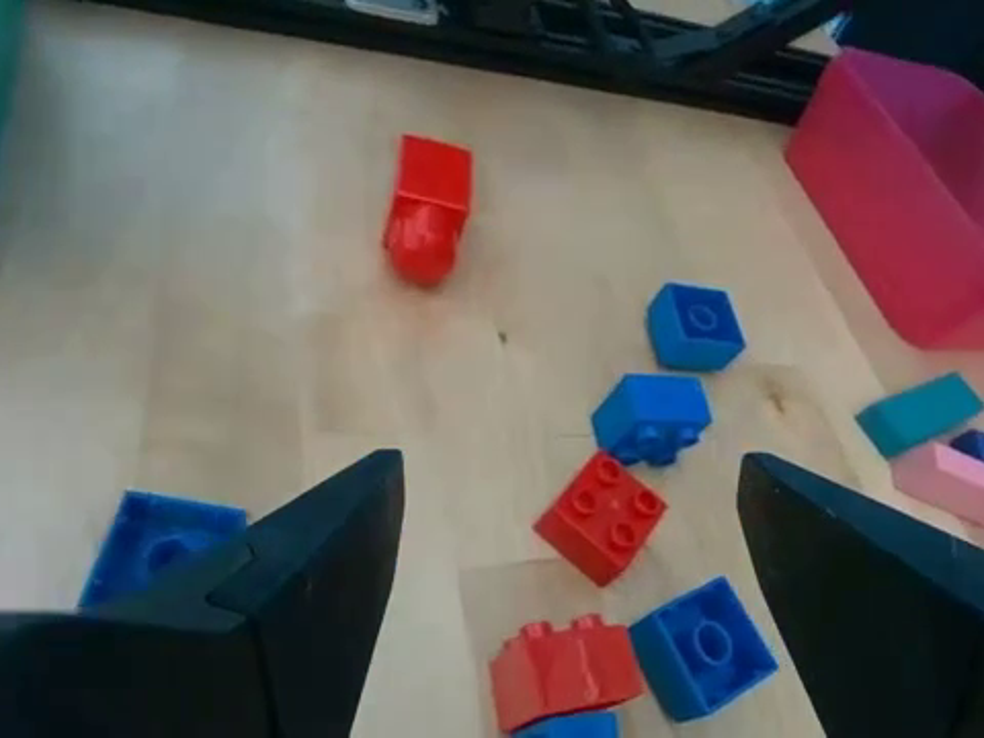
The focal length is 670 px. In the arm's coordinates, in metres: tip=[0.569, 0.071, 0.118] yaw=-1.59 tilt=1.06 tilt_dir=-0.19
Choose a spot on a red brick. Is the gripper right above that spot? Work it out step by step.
Red brick: pixel (601, 511)
Going straight down, the gripper lands at: (437, 677)
Error right in the picture ≈ 0.047 m
Error up in the picture ≈ 0.050 m
Picture right, in the arm's axes = (cos(yaw), sin(yaw)) = (cos(-1.59), sin(-1.59)) = (-0.019, -1.000)
Picture up, in the arm's axes = (-sin(yaw), cos(yaw)) = (1.000, -0.019)
Move = error right × picture right + error up × picture up = 0.047 × (-0.019, -1.000) + 0.050 × (1.000, -0.019) = (0.049, -0.048) m
New position = tip + move = (0.569, 0.071) + (0.049, -0.048) = (0.618, 0.023) m
Length of the move = √(0.049² + (-0.048)²) = 0.069 m
Lined up (within 0.02 m)? 0.069 ≥ 0.02, so no
